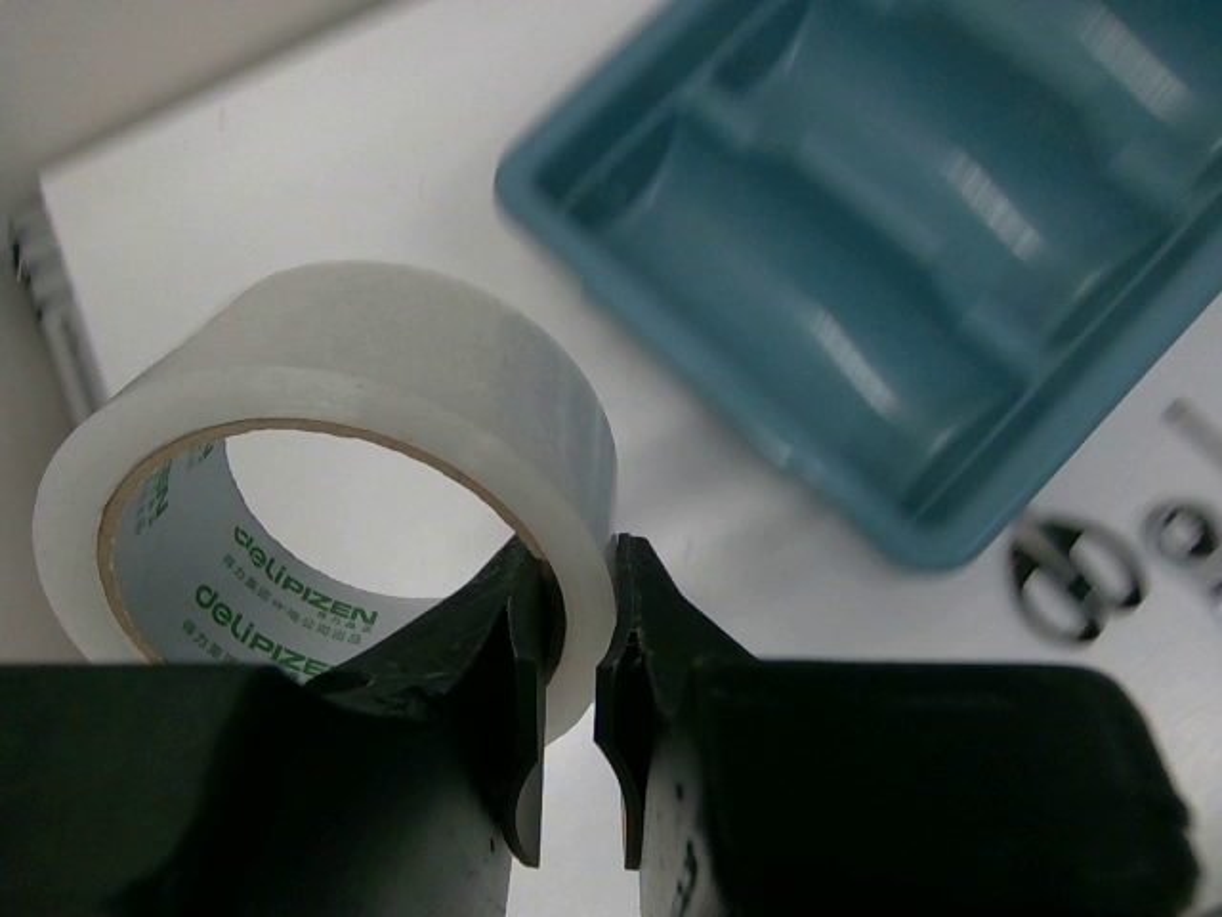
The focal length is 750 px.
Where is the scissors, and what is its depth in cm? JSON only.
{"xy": [1093, 572], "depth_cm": 40.1}
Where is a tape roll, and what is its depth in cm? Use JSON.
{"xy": [396, 358], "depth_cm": 11.0}
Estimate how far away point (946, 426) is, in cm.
41.4
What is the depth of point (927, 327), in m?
0.406
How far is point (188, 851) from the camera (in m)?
0.029
